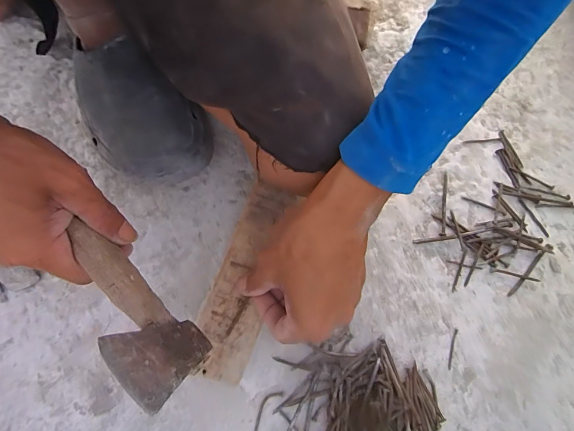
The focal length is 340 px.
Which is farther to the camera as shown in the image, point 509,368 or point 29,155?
point 509,368

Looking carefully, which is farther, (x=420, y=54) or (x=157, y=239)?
(x=157, y=239)

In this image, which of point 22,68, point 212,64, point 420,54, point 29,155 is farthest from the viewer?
point 22,68

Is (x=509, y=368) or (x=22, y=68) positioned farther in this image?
(x=22, y=68)

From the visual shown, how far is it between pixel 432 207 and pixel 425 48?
0.677 feet

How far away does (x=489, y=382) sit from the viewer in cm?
31.0

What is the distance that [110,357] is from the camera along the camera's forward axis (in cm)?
18.3

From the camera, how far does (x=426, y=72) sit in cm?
19.2

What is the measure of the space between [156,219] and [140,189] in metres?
0.039

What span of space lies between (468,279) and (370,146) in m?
0.223

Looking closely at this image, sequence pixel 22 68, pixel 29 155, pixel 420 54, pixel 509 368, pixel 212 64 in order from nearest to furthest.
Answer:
1. pixel 420 54
2. pixel 29 155
3. pixel 212 64
4. pixel 509 368
5. pixel 22 68

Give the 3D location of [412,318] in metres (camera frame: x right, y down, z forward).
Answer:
(0.125, 0.102, 0.333)

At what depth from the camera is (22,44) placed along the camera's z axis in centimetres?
44.2

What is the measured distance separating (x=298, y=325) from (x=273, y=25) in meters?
0.205

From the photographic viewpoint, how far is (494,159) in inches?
14.86

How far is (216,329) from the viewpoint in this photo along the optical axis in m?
0.296

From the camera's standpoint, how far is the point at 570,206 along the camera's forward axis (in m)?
0.358

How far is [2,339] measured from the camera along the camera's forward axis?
0.330m

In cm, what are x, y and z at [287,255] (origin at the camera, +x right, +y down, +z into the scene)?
(0.1, 2.7, 22.7)

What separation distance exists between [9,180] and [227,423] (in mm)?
255

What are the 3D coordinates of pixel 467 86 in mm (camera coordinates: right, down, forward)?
(101, -72, 186)

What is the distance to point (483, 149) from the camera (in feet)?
1.253

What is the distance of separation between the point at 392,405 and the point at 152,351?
211mm
